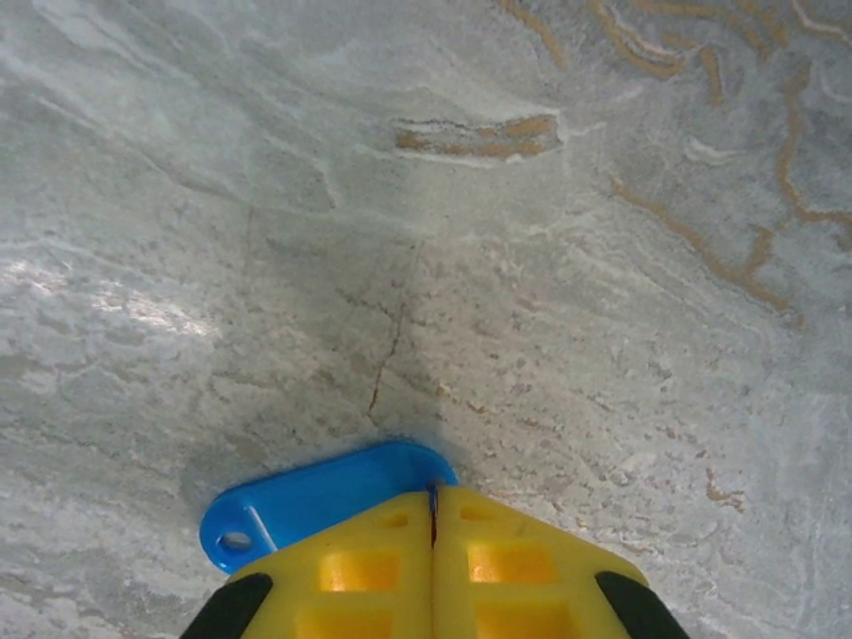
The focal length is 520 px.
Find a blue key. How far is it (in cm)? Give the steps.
Location: (314, 499)
Endpoints: (201, 542), (435, 450)
Apparent span = √((435 − 201)² + (542 − 450)²) = 251 px
Actual span ≈ 4.7 cm
Distance from the camera = focal length × actual span ÷ apparent span = 520 × 4.7 ÷ 251 = 9.7 cm
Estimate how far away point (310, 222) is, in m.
0.078
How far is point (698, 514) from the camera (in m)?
0.110
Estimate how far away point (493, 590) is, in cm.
6.0
